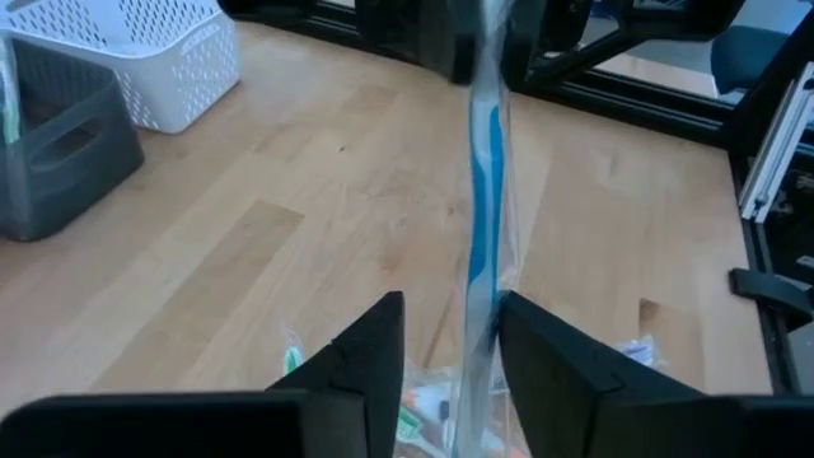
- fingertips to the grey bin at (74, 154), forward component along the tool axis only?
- 8.4 inches
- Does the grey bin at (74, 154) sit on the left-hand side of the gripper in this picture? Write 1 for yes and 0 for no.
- 1
